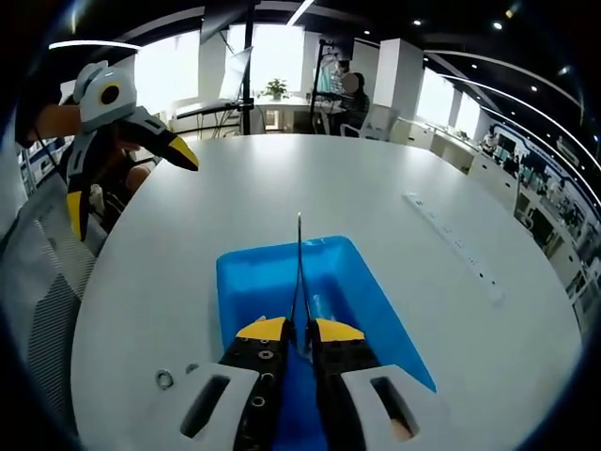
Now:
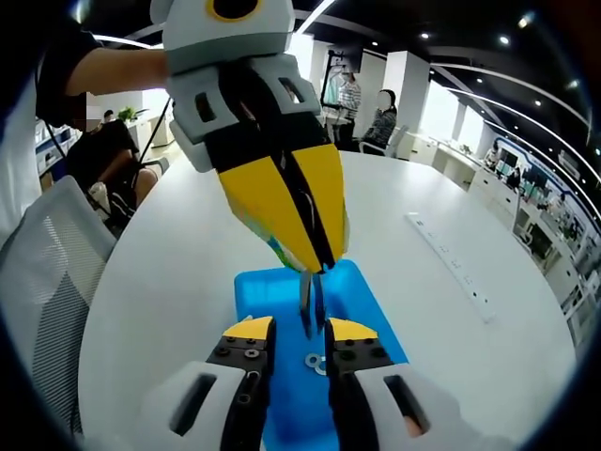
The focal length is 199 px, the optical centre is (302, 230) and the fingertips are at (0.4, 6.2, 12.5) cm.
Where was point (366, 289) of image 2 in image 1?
[364, 268]
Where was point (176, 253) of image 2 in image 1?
[165, 239]
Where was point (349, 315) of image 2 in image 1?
[345, 295]
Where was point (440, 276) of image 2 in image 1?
[444, 256]
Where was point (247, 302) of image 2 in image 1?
[231, 282]
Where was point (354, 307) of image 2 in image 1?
[350, 287]
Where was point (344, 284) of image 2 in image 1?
[339, 261]
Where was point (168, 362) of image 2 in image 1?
[156, 349]
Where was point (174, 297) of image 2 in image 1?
[162, 282]
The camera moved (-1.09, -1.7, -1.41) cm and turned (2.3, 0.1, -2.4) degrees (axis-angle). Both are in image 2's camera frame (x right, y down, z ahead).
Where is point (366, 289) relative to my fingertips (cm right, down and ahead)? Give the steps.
Match in image 1: (364, 268)
Lens distortion: too large to triangulate
Depth by eye ≈ 17.6 cm
Right of the camera ≈ 6.1 cm
Down from the camera ≈ 5.7 cm
Offset = (right, down, depth) − fingertips = (6.1, 5.7, 17.6) − (0.4, 6.2, 12.5) = (5.7, -0.5, 5.1) cm
Between the fingers? no
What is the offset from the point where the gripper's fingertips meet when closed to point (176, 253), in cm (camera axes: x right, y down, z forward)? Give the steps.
Match in image 1: (165, 239)
Lens distortion: too large to triangulate
Depth by eye ≈ 23.8 cm
Right of the camera ≈ -17.8 cm
Down from the camera ≈ 3.3 cm
Offset = (right, down, depth) − fingertips = (-17.8, 3.3, 23.8) − (0.4, 6.2, 12.5) = (-18.2, -2.9, 11.3) cm
Between the fingers? no
